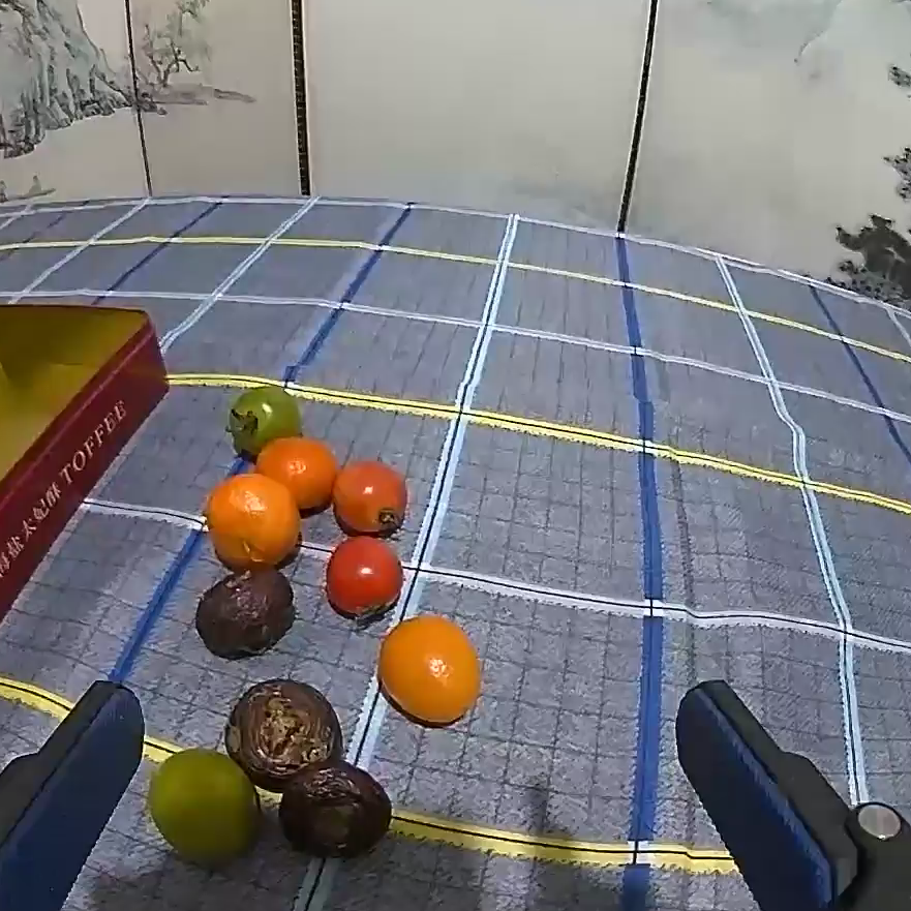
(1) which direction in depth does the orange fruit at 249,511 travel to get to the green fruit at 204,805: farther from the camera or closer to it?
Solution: Closer
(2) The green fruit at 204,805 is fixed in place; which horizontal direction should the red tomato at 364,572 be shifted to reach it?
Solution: Left
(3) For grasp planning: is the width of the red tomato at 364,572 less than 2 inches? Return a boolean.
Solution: True
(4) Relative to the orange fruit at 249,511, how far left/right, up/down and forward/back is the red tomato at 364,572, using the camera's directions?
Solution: Right by 1.9 inches, down by 0.9 inches, back by 0.3 inches
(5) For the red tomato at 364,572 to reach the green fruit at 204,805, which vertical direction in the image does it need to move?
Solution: Down
